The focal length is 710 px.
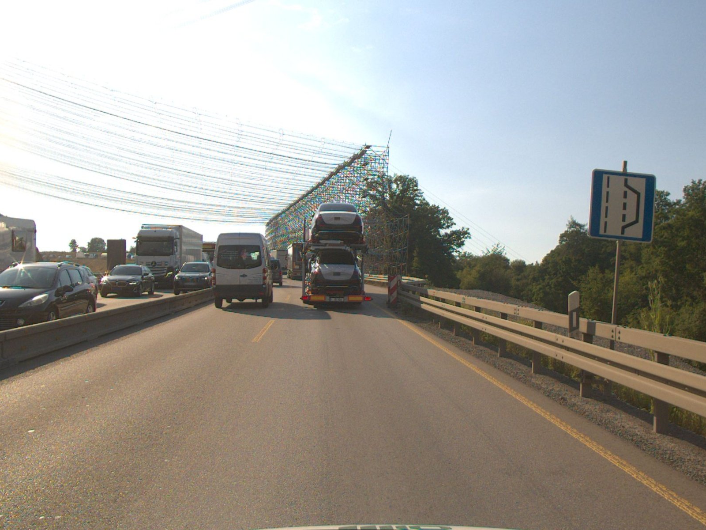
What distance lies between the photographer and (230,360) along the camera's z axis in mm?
11695

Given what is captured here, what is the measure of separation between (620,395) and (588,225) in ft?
7.86

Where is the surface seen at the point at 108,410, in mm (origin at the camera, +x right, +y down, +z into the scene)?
(-2662, 1509, 7797)

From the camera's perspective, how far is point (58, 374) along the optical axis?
10190 millimetres

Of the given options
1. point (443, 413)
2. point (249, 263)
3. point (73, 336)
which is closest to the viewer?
point (443, 413)

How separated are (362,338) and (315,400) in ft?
23.6

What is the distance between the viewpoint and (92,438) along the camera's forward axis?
6.47m

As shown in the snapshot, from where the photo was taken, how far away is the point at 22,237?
21.1 metres

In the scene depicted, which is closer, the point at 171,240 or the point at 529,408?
the point at 529,408

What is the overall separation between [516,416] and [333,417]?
194 cm

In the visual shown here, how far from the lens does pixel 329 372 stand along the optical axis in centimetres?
1038

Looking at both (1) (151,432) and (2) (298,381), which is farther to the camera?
(2) (298,381)

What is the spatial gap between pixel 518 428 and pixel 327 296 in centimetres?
1867

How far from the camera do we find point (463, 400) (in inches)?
327

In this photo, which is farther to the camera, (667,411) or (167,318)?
(167,318)

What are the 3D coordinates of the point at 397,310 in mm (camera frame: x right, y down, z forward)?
(1625, 1586, 25822)

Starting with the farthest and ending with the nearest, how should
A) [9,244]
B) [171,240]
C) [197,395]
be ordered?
[171,240]
[9,244]
[197,395]

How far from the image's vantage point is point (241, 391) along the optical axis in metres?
8.81

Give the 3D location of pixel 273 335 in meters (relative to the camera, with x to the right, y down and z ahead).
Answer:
(-1.78, 1.50, 15.98)

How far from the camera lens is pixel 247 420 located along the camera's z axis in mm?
7161

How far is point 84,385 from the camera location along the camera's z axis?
30.6 ft

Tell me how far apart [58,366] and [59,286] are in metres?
5.37

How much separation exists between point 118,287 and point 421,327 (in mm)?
19399
